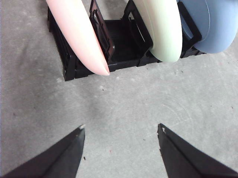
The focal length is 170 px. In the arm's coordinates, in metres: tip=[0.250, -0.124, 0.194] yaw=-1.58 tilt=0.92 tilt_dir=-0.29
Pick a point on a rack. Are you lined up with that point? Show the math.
Rack: at (119, 40)
Spot straight below the gripper: (85, 159)
Gap right in the picture ≈ 0.045 m
Gap up in the picture ≈ 0.243 m
Picture right, in the arm's axes = (cos(yaw), sin(yaw)) = (cos(-1.58), sin(-1.58)) = (-0.009, -1.000)
Picture up, in the arm's axes = (-sin(yaw), cos(yaw)) = (1.000, -0.009)
Move = gap right * picture right + gap up * picture up = 0.045 * (-0.009, -1.000) + 0.243 * (1.000, -0.009) = (0.243, -0.047) m
New position = tip + move = (0.250, -0.124) + (0.243, -0.047) = (0.493, -0.171) m
Length of the move = sqrt(0.243^2 + (-0.047)^2) = 0.248 m
Lined up (within 0.02 m)? 0.248 >= 0.02, so no
